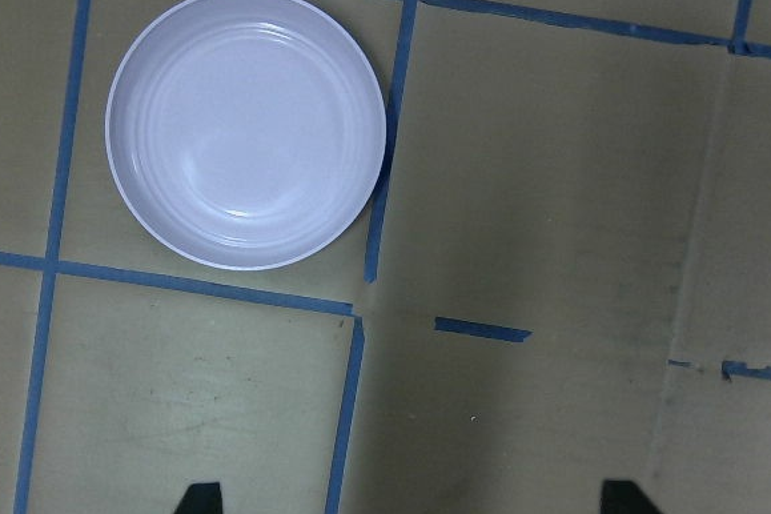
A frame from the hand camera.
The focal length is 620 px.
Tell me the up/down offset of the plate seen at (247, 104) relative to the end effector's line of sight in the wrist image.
Roughly 145 mm up.
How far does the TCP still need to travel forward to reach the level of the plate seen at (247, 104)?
That'd be 315 mm.
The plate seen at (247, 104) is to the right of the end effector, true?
No
